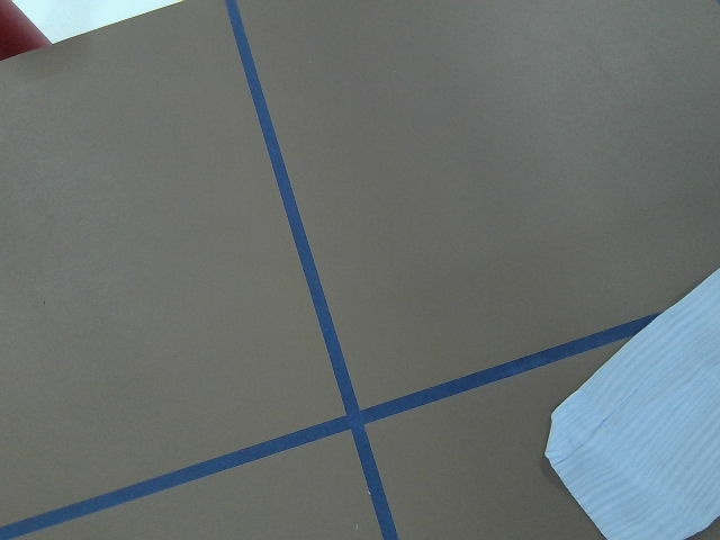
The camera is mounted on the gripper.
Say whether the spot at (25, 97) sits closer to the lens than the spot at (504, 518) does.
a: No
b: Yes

a

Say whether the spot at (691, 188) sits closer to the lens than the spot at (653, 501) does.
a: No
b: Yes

a

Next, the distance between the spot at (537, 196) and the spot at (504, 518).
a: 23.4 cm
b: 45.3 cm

a

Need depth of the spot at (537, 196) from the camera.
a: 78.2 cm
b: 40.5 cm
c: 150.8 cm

b

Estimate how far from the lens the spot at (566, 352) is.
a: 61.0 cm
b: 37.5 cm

b

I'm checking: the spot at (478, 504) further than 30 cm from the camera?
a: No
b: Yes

b

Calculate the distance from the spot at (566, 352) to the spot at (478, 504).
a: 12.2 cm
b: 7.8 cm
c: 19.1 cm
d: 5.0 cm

a

